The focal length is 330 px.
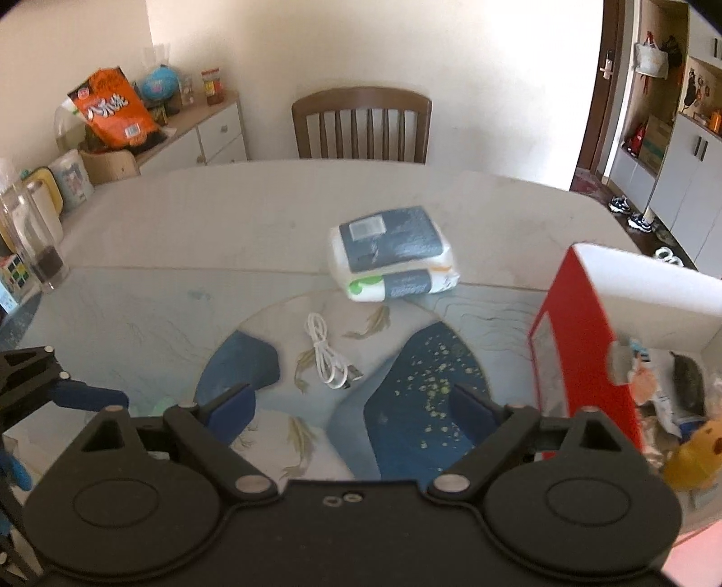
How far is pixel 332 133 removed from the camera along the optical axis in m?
1.042

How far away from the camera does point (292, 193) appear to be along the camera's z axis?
0.484 m

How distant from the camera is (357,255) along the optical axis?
0.314 meters

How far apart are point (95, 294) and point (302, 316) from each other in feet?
0.991

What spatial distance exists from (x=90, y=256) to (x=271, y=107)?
91.9cm

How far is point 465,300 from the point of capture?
32.4cm

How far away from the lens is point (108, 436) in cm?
6.8

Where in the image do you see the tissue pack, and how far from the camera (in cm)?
(391, 253), 31.4 cm

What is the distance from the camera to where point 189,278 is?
36.2 centimetres

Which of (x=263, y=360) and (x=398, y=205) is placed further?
(x=398, y=205)

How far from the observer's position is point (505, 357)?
276 mm

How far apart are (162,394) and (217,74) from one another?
1.158 metres

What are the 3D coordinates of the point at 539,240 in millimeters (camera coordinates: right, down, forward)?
(249, -90, 393)

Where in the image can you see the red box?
[582,343]

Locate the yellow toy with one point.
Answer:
[693,461]

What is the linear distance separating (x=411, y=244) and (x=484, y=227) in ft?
0.519

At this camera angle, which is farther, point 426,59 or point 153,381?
point 426,59

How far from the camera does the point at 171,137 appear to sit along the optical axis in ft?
2.389

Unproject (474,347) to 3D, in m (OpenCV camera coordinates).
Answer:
(0.108, 0.035, 0.284)

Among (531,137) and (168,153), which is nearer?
(168,153)
